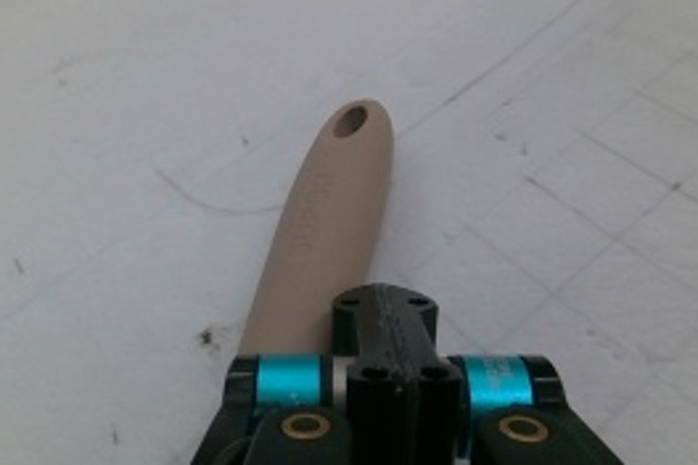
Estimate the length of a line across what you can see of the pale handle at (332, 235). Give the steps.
Actual size ≈ 1.9 cm
Edge pixels: (280, 218), (370, 248)
Size in pixels = √((370 − 280)² + (248 − 218)²) = 95 px
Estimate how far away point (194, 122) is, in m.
0.159
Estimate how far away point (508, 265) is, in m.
0.120
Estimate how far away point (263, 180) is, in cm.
14.3
